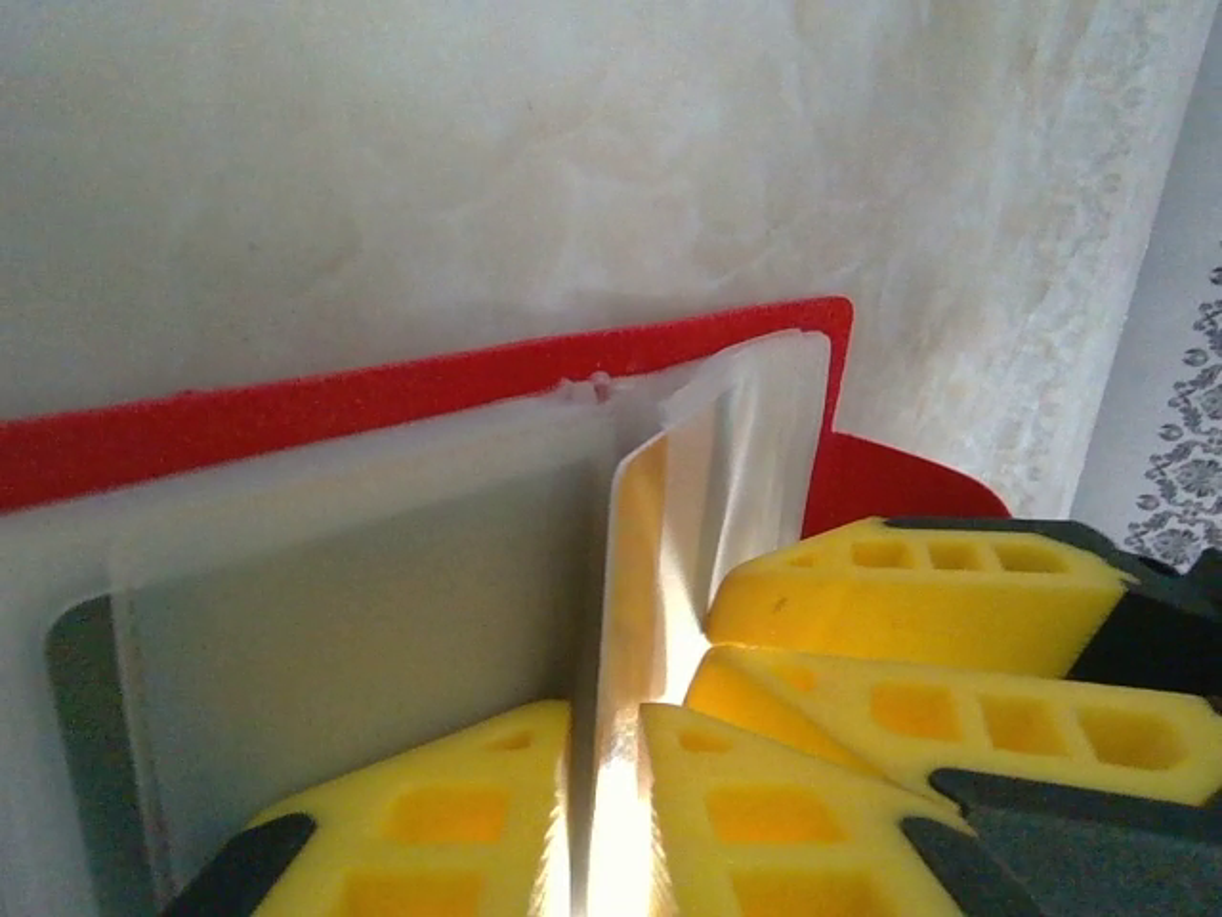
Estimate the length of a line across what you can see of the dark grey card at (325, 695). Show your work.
Actual size ≈ 5.8 cm
Endpoints: (70, 770), (596, 616)
Size in the image = √((596 - 70)² + (770 - 616)²) = 548 px
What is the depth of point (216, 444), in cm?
6.2
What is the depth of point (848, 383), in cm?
17.0
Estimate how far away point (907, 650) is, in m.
0.125
